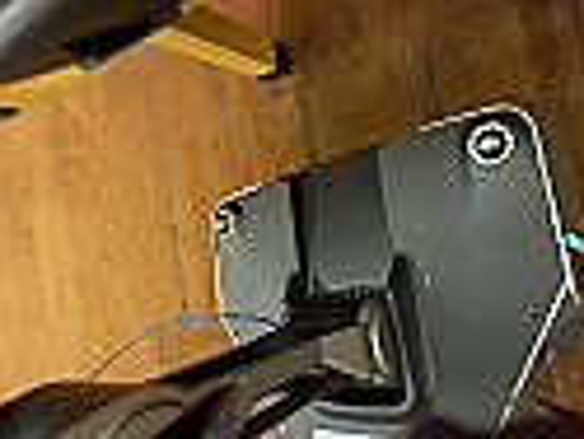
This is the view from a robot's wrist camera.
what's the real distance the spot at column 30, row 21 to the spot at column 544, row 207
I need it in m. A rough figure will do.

around 0.55 metres

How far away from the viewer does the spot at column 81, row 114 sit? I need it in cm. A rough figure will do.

around 180 centimetres

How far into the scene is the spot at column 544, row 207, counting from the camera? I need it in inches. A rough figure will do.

around 20 inches

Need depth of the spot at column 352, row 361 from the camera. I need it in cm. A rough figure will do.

around 54 centimetres

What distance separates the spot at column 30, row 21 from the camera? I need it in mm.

around 288 millimetres

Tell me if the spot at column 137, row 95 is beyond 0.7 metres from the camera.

yep

